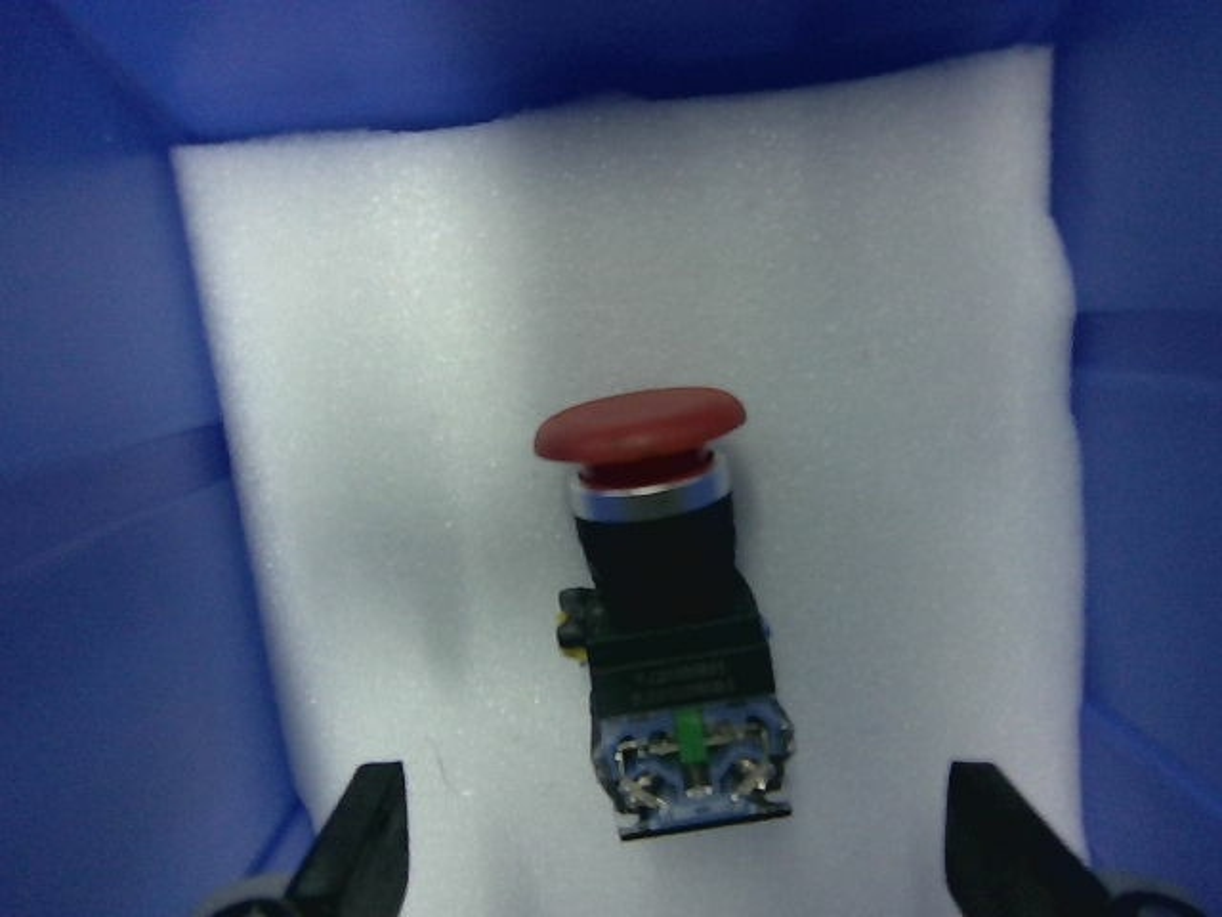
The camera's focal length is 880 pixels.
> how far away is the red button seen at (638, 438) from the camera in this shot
The depth is 16.1 centimetres.
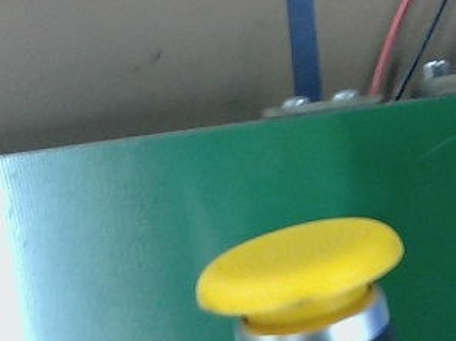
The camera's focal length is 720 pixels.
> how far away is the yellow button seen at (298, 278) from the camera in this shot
The depth is 13.8 centimetres.
